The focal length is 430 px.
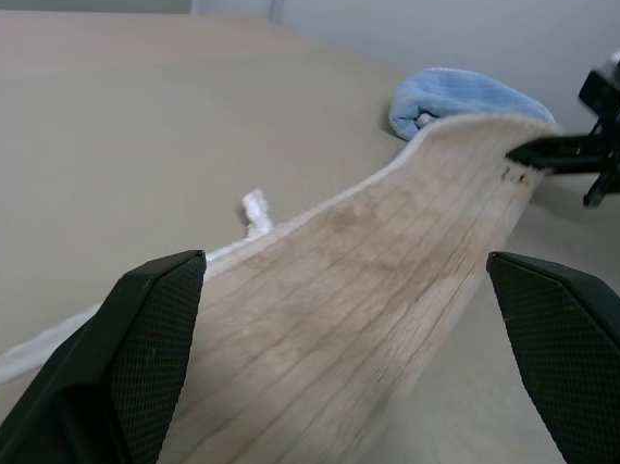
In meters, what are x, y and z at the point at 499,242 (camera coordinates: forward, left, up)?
(0.300, -0.132, -0.008)

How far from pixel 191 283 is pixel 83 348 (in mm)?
35

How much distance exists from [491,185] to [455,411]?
0.224 m

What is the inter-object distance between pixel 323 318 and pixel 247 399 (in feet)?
0.172

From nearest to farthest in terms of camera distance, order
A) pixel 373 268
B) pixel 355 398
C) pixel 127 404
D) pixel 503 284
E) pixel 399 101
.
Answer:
1. pixel 127 404
2. pixel 503 284
3. pixel 355 398
4. pixel 373 268
5. pixel 399 101

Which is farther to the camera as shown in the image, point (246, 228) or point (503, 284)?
point (246, 228)

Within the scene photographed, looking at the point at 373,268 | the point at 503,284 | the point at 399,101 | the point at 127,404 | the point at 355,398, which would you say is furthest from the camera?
the point at 399,101

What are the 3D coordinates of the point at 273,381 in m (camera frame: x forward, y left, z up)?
(0.162, 0.014, -0.057)

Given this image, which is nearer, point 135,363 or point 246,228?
point 135,363

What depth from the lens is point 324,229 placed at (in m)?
0.253

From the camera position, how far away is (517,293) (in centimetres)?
9.2

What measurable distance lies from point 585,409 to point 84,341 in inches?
3.10

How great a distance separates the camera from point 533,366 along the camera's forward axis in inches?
3.33

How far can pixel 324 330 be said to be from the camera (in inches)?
7.36

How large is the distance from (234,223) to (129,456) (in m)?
0.194

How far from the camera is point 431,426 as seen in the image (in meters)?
0.174

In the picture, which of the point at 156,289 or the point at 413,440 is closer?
the point at 156,289

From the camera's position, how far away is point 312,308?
0.196 meters

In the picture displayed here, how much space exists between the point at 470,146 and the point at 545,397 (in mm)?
353

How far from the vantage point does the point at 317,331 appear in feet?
0.609

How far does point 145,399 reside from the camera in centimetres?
6.8

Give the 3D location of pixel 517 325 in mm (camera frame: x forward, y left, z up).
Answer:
(92, -44, -20)

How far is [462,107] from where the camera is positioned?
0.451 m
